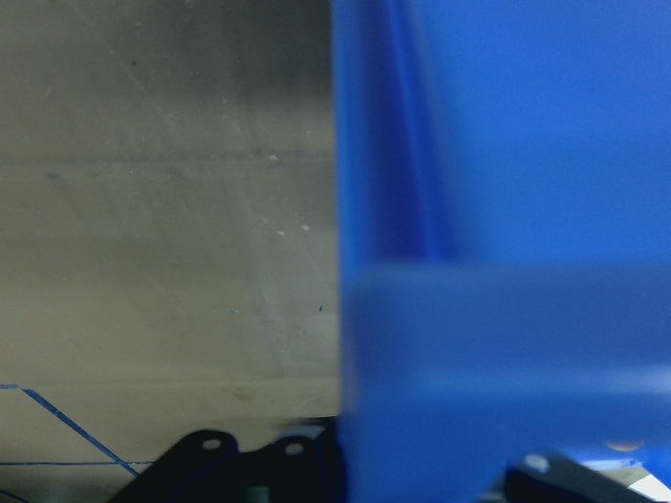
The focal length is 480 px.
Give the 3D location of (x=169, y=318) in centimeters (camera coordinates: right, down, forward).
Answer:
(-11.9, 4.6, 33.9)

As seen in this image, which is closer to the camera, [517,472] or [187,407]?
[517,472]

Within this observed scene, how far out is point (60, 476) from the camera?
621mm

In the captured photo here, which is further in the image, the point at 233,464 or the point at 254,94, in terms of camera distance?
the point at 254,94

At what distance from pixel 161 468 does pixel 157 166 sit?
0.543ft

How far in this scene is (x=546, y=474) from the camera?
0.329ft

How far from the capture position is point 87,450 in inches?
21.47

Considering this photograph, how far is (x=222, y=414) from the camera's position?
473mm

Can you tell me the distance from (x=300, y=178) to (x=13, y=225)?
0.527 ft

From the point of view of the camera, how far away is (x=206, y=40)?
0.611 ft

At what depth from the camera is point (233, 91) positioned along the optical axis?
0.20m

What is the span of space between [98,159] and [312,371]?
0.808 ft

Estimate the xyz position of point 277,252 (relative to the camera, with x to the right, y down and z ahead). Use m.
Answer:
(-0.037, 0.000, 0.287)

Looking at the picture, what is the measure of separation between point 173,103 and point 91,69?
3.3cm

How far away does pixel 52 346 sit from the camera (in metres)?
0.36

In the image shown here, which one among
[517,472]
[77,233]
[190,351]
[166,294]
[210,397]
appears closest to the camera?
[517,472]

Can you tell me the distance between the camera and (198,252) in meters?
0.28
